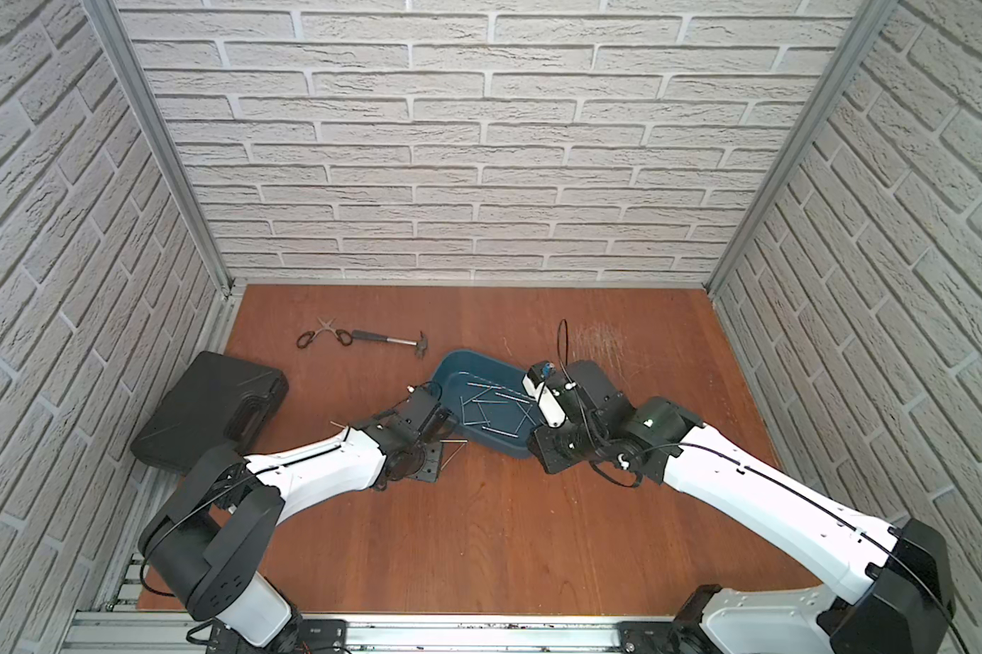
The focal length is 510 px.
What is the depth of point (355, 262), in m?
1.227
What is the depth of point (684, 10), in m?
0.813
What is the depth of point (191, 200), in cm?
106.7
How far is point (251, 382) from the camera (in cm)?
98.1
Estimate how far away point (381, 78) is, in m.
0.894
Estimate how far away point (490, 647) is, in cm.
77.0
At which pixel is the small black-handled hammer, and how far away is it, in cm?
(421, 345), 110.3 cm
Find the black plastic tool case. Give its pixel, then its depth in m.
(216, 396), 0.965 m
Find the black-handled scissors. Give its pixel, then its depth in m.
(305, 340), 1.120 m
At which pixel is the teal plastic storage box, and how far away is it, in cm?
(492, 402), 102.2 cm
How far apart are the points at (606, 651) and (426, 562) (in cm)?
29.8
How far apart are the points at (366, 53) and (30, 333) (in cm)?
65.3
